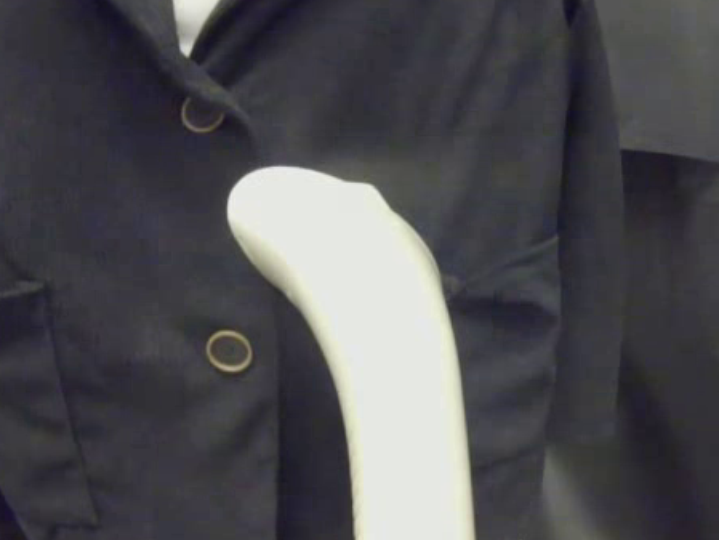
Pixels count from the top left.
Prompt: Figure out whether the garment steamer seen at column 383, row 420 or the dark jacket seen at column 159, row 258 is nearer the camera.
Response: the garment steamer

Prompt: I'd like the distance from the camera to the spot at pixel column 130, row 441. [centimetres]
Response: roughly 23.2 centimetres

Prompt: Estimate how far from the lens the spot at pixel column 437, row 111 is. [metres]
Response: roughly 0.247 metres

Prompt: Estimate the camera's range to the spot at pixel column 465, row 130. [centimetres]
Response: roughly 25.2 centimetres

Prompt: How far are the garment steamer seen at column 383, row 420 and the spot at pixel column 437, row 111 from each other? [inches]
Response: roughly 7.3 inches

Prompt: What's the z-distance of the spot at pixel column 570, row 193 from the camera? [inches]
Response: roughly 11.3 inches

